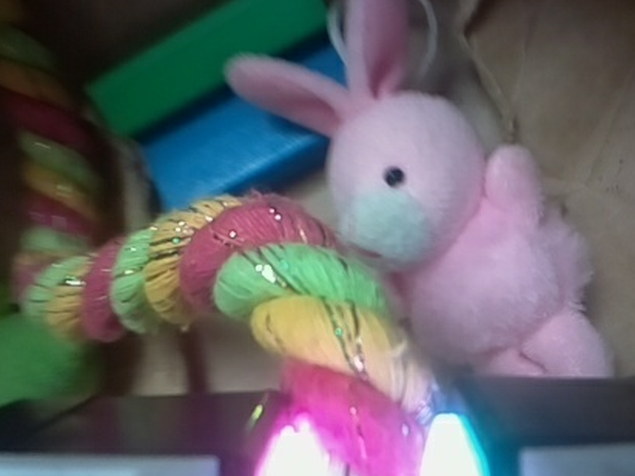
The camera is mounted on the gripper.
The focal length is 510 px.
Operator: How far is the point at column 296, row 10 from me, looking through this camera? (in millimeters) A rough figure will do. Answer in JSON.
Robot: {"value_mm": 140}
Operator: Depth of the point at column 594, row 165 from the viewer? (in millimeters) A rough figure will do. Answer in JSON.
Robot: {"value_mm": 135}
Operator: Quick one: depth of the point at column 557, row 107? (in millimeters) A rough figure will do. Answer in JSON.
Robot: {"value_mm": 137}
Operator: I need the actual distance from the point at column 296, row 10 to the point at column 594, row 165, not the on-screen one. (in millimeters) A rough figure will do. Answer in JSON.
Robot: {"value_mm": 93}
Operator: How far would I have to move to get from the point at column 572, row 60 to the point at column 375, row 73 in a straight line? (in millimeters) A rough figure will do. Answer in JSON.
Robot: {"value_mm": 58}
